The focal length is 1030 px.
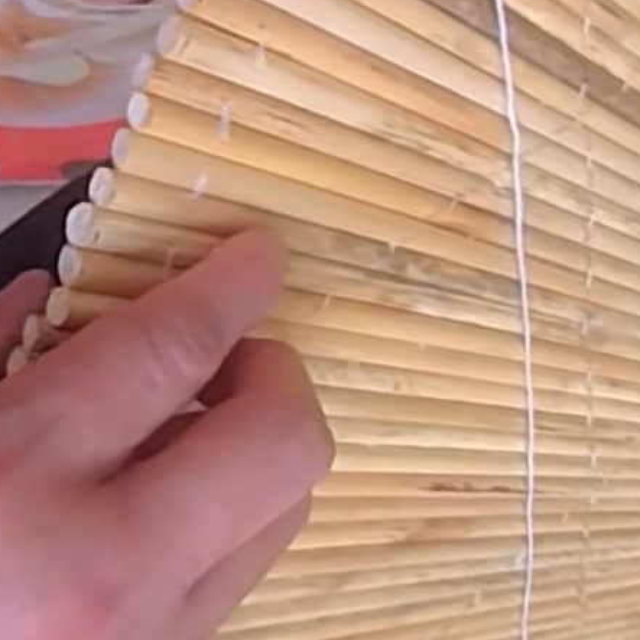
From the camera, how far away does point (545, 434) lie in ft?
1.090

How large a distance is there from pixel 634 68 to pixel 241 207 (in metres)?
0.125

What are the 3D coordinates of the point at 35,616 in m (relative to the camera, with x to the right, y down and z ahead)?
(-0.042, 0.044, 0.159)

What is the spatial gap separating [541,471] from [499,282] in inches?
3.61

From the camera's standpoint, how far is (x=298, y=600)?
28.8 centimetres

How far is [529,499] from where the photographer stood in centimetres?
34.6

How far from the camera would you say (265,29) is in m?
0.196

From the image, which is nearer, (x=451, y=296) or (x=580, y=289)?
(x=451, y=296)

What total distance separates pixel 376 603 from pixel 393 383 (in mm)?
82

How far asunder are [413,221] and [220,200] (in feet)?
0.187

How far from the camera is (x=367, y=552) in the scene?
0.299 m

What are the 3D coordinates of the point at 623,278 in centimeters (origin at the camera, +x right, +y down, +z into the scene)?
(9.6, -1.3, 31.9)

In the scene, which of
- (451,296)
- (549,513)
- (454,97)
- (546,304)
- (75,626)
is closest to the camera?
(75,626)

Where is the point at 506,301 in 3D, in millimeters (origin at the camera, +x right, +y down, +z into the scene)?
(52, -5, 285)

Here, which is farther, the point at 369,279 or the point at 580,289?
the point at 580,289

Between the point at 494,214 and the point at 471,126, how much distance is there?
3.0 cm

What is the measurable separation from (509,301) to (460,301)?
0.070 ft

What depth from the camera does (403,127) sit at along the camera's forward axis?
0.229 m

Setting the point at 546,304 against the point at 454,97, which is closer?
the point at 454,97

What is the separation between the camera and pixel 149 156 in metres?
0.194

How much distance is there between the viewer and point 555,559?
384 millimetres

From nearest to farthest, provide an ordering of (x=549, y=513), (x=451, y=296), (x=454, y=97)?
(x=454, y=97), (x=451, y=296), (x=549, y=513)

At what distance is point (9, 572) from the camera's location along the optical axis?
15.8cm
